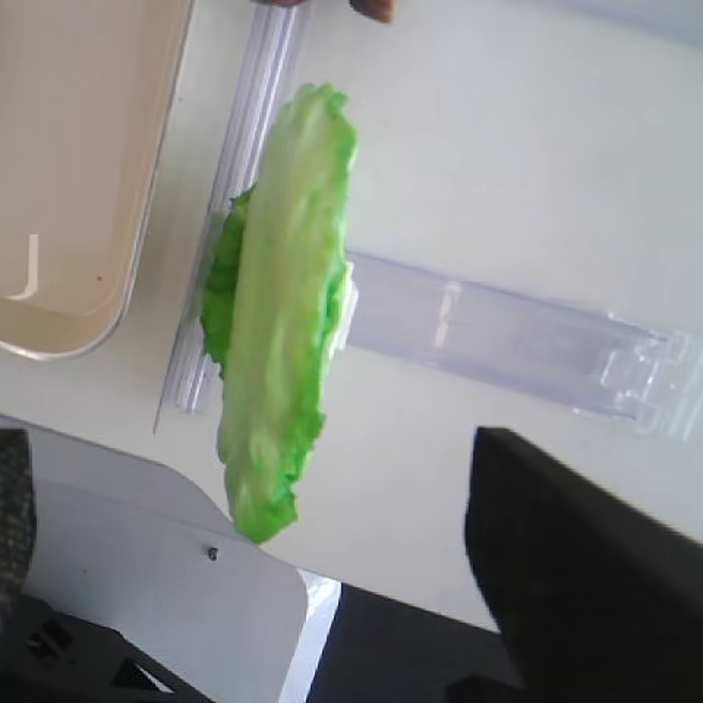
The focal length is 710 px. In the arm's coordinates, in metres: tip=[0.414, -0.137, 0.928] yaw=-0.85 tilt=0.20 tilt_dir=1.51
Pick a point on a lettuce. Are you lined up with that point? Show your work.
Lettuce: pixel (274, 284)
Going straight down, the gripper lands at: (268, 416)
Gap right in the image ≈ 0.000 m
Gap up in the image ≈ 0.025 m
Image right, in the arm's axes = (cos(yaw), sin(yaw)) = (cos(-0.85), sin(-0.85)) = (0.660, -0.751)
Image up, in the arm's axes = (-sin(yaw), cos(yaw)) = (0.751, 0.660)
Move = gap right * image right + gap up * image up = 0.000 * (0.660, -0.751) + 0.025 * (0.751, 0.660) = (0.019, 0.017) m
Target = tip + move = (0.414, -0.137) + (0.019, 0.017) = (0.433, -0.120) m
Distance to move = sqrt(0.019^2 + 0.017^2) = 0.025 m
Lined up (within 0.02 m)? 0.025 >= 0.02, so no
